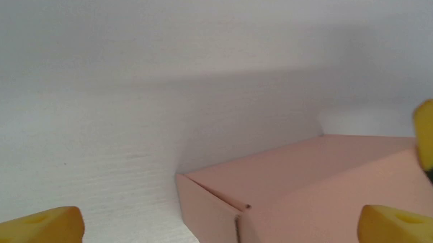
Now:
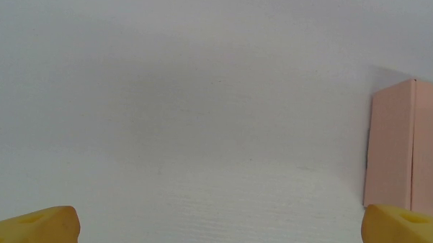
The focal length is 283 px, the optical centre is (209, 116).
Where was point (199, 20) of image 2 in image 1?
out of view
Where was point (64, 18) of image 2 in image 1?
out of view
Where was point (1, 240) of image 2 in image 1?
on the gripper
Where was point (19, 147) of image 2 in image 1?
out of view
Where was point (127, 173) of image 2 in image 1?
out of view
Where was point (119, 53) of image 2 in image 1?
out of view
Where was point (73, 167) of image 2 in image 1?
out of view
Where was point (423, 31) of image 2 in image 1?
out of view
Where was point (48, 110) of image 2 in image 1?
out of view
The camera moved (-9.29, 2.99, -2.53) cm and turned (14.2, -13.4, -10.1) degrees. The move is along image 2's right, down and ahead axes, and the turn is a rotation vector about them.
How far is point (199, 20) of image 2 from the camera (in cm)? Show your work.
Same point in image 1: out of view, so can't triangulate
Depth ≈ 24.3 cm
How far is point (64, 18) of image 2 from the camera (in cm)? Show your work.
Same point in image 1: out of view, so can't triangulate
Depth ≈ 22.1 cm
